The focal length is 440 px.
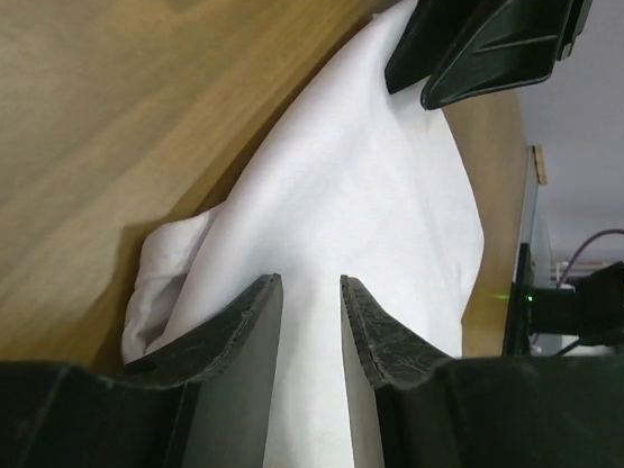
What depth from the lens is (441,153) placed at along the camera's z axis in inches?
11.63

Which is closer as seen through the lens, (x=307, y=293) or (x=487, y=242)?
(x=307, y=293)

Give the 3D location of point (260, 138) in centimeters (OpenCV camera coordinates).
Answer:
(-1.9, -3.4, 16.0)

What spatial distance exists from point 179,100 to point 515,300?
0.546 m

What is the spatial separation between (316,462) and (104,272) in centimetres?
10.9

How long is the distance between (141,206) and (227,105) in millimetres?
48

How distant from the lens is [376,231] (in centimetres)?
21.6

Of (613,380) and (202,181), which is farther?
(202,181)

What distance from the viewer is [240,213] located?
0.451 feet

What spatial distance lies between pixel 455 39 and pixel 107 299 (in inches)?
7.85

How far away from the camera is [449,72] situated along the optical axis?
22.0cm

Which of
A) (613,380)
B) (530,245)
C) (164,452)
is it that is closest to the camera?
(613,380)

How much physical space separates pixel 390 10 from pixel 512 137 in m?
0.440

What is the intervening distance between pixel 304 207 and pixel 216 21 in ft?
0.231

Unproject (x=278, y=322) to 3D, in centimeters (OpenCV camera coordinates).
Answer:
(-1.1, 2.9, 14.5)

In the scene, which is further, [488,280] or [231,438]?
[488,280]

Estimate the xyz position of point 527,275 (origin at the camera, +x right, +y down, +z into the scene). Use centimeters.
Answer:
(30.9, 5.9, 61.7)

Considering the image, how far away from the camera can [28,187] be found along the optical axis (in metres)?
0.096

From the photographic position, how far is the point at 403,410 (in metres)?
0.046

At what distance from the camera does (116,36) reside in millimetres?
114

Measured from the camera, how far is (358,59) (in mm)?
208

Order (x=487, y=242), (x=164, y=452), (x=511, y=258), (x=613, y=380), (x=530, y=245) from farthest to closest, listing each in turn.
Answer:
(x=530, y=245)
(x=511, y=258)
(x=487, y=242)
(x=164, y=452)
(x=613, y=380)

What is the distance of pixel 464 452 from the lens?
30mm
